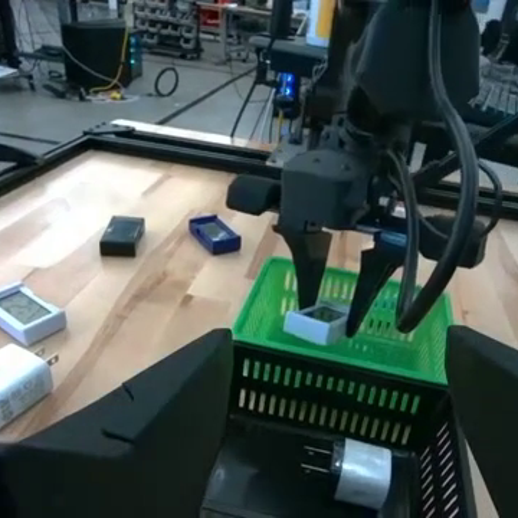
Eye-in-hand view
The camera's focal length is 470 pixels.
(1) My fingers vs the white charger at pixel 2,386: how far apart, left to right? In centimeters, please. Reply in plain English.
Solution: That's 18.9 centimeters to the left.
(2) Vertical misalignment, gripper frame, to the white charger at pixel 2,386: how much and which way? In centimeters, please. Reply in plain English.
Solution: Shift 10.8 centimeters down to line up.
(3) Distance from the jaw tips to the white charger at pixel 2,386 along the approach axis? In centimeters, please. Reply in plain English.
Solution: 13.8 centimeters from the fingertips.
